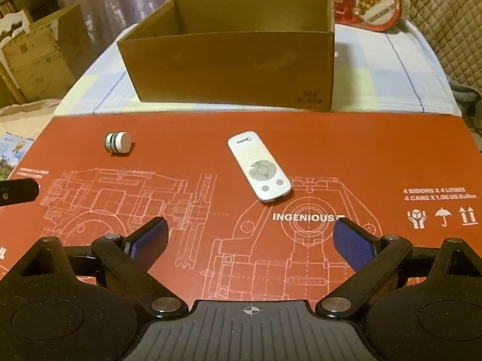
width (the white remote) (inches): 1.6
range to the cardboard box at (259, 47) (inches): 14.6
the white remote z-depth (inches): 13.0
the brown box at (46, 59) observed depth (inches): 40.5
